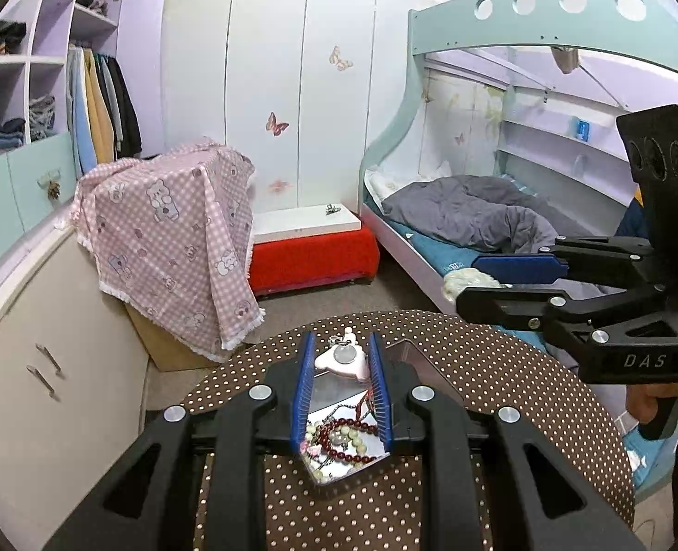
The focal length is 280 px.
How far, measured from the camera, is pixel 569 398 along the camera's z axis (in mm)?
256

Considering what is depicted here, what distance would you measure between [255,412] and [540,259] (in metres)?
0.159

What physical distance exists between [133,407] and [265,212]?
1215 mm

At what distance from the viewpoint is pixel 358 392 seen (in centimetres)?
28.9

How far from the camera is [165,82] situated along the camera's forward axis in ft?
3.234

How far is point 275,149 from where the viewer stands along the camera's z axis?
140.7 cm

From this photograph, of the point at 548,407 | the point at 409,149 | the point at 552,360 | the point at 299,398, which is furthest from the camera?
the point at 409,149

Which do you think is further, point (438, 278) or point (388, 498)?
point (438, 278)

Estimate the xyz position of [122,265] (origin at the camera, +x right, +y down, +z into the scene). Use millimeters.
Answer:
(-724, -30, 751)

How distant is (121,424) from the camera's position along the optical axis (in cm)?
64.4

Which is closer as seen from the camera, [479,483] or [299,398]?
[299,398]

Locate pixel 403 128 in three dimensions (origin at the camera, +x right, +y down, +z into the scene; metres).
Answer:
(0.387, -0.876, 1.517)

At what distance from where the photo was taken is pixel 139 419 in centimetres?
79.1

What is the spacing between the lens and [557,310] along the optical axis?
0.291 feet

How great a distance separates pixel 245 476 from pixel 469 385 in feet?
1.036

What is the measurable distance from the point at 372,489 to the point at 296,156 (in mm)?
1541

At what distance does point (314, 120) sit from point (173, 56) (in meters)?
0.873

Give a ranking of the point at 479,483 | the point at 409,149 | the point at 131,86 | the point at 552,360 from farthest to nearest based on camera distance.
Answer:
1. the point at 409,149
2. the point at 131,86
3. the point at 552,360
4. the point at 479,483

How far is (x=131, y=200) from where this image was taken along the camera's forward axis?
26.43 inches

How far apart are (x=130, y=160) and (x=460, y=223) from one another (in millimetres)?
1437

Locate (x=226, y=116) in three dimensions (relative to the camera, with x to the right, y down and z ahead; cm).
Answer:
(-58.1, -81.3, 121.9)

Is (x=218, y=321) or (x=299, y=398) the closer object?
(x=299, y=398)

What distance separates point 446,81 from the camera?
140.8 cm
